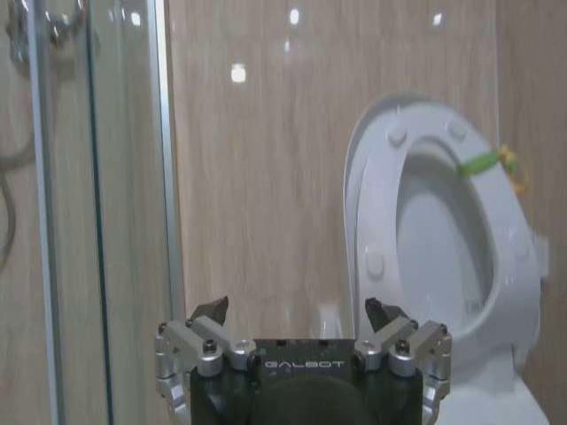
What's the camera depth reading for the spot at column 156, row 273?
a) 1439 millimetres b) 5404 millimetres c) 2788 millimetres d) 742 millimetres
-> d
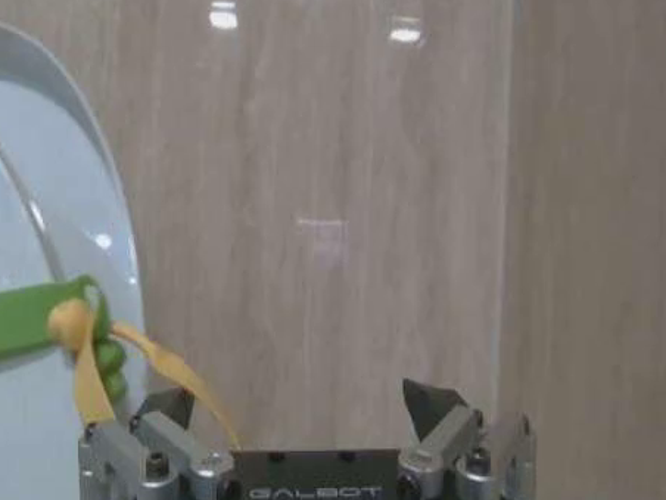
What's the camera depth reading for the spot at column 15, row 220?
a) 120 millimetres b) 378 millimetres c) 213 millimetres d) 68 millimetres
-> c
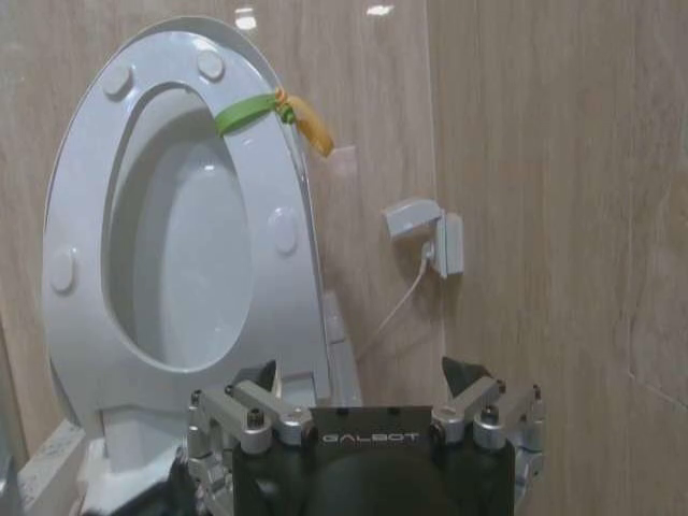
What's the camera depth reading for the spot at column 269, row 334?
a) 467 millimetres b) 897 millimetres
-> a
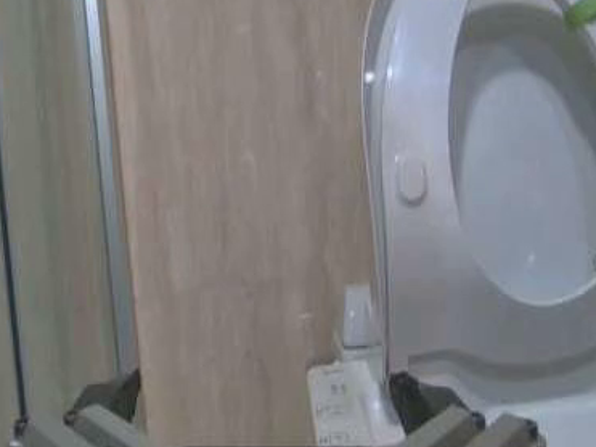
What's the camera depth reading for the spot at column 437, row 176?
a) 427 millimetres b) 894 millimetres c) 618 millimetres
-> c
